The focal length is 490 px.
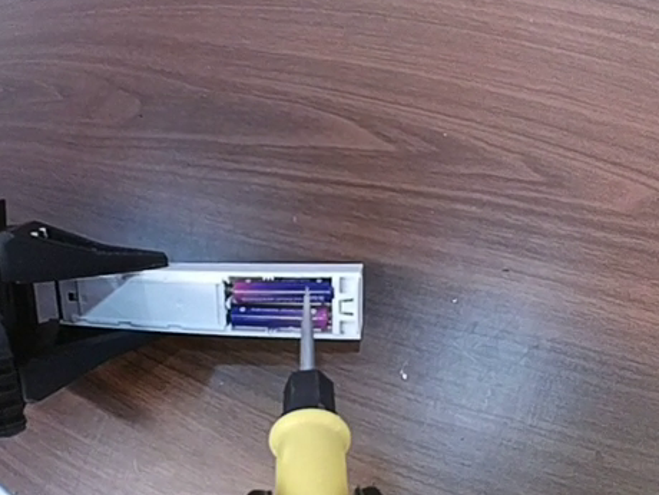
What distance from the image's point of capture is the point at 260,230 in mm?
258

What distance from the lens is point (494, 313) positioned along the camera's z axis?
0.718 feet

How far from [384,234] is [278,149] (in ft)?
0.27

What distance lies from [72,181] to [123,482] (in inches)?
7.92

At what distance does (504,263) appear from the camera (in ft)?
0.74

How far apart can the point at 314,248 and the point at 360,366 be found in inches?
2.54

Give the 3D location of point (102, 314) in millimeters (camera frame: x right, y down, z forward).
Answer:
(-107, 32, 212)

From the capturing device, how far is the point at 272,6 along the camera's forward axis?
12.89 inches

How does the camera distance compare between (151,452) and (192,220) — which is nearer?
(151,452)

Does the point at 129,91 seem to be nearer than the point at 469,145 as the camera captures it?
No

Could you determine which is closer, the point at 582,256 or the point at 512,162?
the point at 582,256

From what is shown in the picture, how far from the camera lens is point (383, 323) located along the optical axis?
228 millimetres

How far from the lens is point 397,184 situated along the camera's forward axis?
0.832 ft

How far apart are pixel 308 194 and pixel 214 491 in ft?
0.53

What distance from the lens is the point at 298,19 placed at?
31.7 cm

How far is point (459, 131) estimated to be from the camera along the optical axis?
0.849ft

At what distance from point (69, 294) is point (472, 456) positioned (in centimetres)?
20.4

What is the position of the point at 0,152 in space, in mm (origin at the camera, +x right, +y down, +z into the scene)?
(-271, -79, 334)

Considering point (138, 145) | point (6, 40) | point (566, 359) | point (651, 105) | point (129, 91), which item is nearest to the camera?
point (566, 359)

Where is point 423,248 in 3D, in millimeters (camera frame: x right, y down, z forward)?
(46, 1, 237)

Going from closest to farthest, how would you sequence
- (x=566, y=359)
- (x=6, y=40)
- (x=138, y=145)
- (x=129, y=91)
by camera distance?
(x=566, y=359)
(x=138, y=145)
(x=129, y=91)
(x=6, y=40)

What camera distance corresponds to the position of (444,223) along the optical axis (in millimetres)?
240

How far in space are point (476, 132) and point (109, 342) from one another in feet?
0.71
